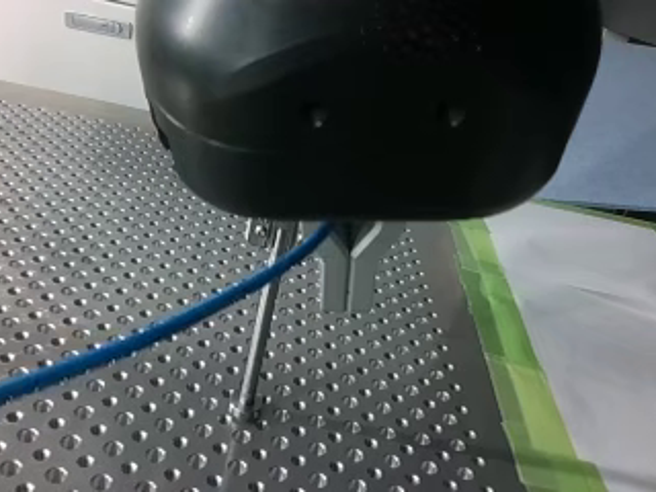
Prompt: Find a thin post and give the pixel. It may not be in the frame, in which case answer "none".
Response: (x=261, y=339)

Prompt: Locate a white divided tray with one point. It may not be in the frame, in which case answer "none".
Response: none

